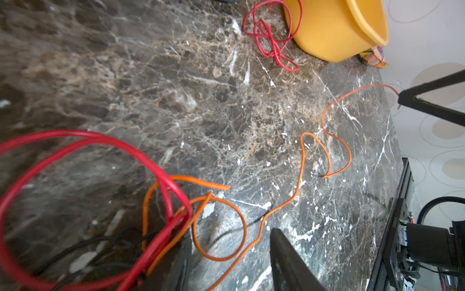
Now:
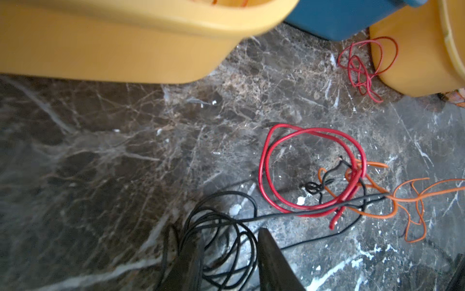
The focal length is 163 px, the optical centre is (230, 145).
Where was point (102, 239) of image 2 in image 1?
out of view
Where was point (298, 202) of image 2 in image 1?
[205, 212]
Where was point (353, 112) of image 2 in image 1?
[271, 86]
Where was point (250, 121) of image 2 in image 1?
[97, 121]
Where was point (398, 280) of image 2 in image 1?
[340, 247]
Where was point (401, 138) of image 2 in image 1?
[329, 106]
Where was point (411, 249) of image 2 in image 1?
[349, 212]
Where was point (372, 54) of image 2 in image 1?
[286, 19]
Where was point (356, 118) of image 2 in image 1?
[275, 93]
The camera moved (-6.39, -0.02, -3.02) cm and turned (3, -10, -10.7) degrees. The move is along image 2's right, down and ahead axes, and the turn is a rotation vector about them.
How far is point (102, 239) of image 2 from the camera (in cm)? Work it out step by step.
In image 1: out of view, so can't triangulate
Depth ≈ 7.9 cm
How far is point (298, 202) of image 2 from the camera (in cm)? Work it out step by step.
In image 1: (205, 212)
Lens distortion: small, but non-square pixels can throw off triangulation
Depth ≈ 13.8 cm
